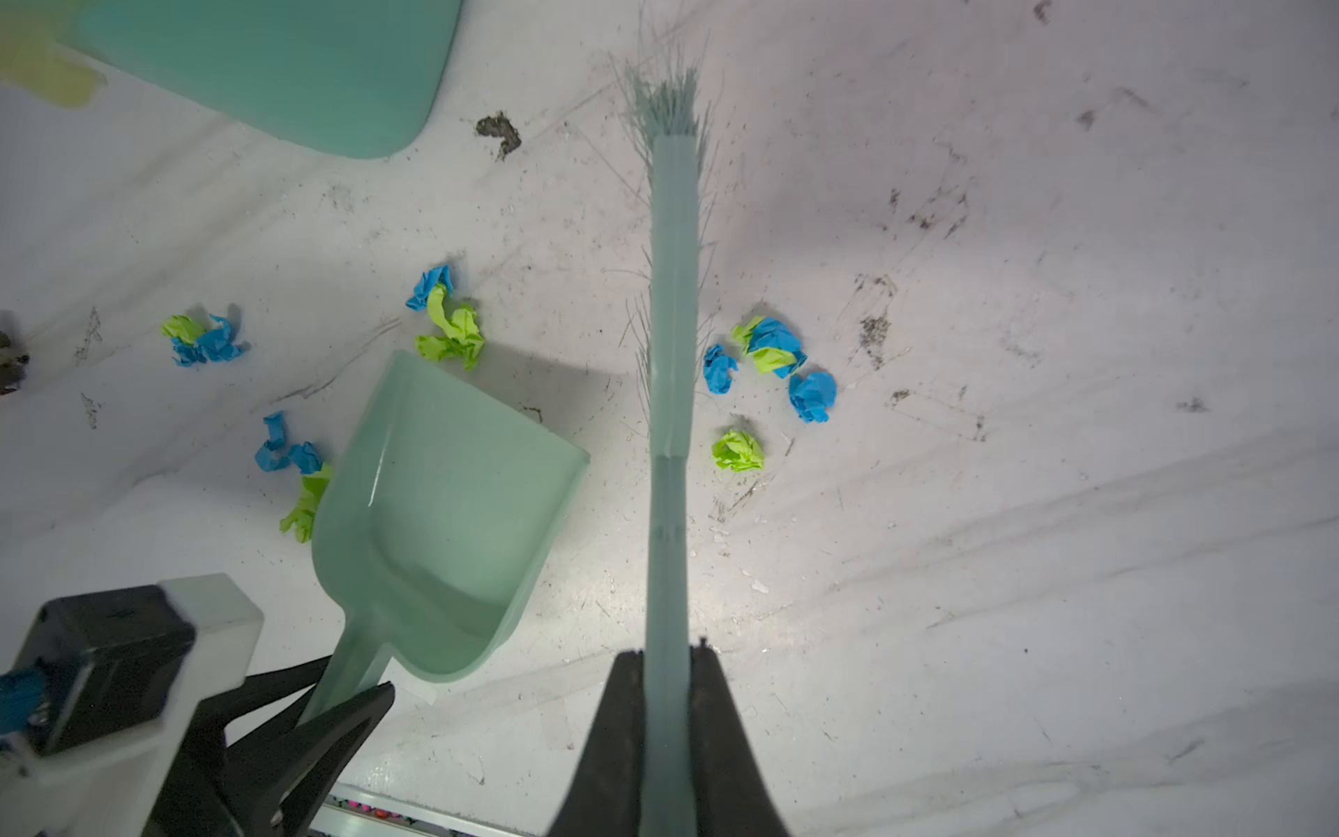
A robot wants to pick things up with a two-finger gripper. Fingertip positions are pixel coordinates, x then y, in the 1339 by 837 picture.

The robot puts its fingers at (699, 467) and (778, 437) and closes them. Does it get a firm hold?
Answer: Yes

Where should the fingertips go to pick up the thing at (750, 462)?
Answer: [[685, 432], [794, 474]]

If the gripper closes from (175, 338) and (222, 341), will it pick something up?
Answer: No

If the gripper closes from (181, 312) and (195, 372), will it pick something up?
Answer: Yes

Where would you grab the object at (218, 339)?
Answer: [[172, 294], [234, 391]]

